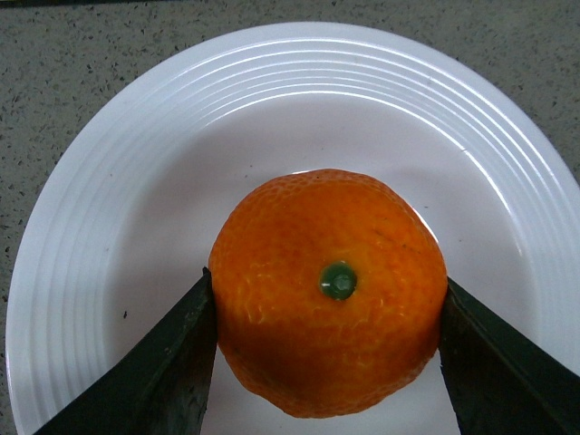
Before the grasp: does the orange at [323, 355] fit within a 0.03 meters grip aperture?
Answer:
no
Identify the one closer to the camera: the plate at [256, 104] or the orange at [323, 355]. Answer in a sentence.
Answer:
When the plate at [256, 104] and the orange at [323, 355] are compared by distance to the camera, the closer is the orange.
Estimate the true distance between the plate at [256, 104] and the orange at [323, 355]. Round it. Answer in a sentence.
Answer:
Between the plate at [256, 104] and the orange at [323, 355], the distance is 10 centimeters.
